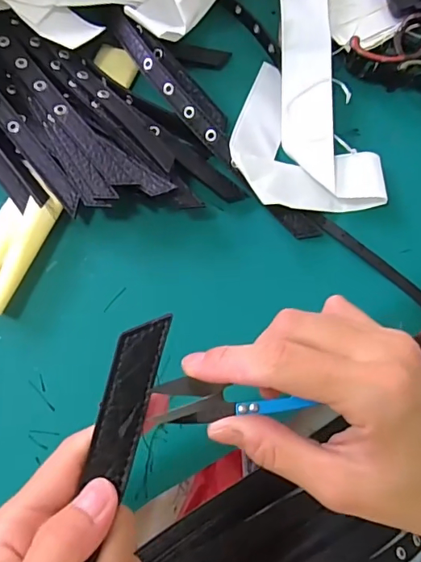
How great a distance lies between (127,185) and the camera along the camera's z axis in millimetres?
391

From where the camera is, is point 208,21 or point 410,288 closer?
point 410,288

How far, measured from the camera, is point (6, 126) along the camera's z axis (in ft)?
1.358

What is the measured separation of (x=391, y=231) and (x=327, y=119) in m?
0.116

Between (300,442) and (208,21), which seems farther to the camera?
(208,21)

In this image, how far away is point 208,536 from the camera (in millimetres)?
465

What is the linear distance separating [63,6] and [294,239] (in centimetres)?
30.1

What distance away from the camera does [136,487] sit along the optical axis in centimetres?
37.0

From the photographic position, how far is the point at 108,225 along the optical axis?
419 mm

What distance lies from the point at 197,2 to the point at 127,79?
112 mm

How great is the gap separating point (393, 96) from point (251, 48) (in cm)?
14.7

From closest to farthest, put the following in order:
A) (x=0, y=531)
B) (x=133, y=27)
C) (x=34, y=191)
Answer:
(x=0, y=531) → (x=34, y=191) → (x=133, y=27)

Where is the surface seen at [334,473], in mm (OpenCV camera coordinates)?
(49, 76, 189)

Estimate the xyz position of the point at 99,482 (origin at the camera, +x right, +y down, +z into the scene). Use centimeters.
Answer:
(-4.4, 8.0, 19.3)

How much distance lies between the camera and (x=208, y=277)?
16.84 inches

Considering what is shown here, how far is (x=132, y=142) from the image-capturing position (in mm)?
404

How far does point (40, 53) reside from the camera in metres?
0.429

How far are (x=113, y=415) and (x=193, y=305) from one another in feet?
0.777

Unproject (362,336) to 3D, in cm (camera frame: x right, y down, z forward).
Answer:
(6.2, 2.3, 19.3)

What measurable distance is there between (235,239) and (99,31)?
22.8 centimetres

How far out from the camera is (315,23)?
1.441ft

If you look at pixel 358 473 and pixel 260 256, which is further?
pixel 260 256

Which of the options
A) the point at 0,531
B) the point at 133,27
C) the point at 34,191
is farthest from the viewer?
the point at 133,27
